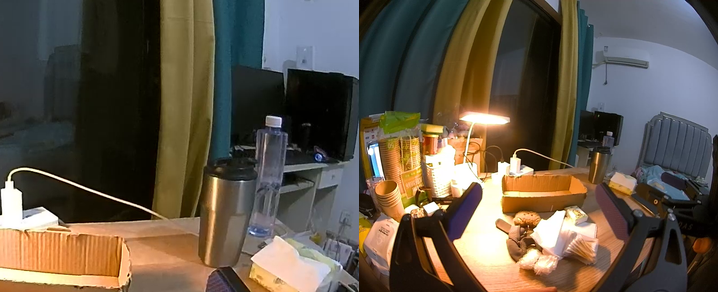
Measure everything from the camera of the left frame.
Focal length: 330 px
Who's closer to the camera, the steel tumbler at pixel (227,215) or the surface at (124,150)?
the steel tumbler at pixel (227,215)

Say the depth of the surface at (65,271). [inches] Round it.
roughly 17 inches

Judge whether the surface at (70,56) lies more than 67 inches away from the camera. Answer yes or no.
no

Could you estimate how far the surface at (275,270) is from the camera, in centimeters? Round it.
roughly 44 centimeters

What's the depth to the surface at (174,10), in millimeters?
roughly 1027 millimeters

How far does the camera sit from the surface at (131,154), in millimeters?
roughly 1208 millimeters

